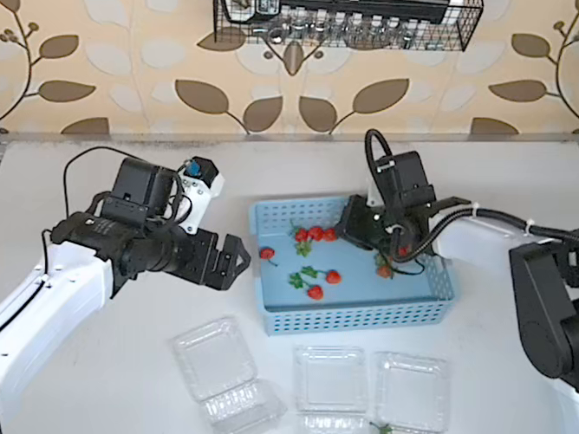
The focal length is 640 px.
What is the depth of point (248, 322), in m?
0.97
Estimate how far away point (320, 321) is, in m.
0.94
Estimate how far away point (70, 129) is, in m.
1.27
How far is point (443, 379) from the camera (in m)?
0.92
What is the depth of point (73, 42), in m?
1.11
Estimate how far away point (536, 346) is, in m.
0.61
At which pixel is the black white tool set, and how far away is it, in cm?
(290, 2), 87.4 cm
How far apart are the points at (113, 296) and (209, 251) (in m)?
0.16
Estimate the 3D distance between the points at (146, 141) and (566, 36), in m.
0.78
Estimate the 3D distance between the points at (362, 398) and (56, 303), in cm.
52.4
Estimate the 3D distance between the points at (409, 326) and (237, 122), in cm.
52.4
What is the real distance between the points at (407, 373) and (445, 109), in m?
0.54
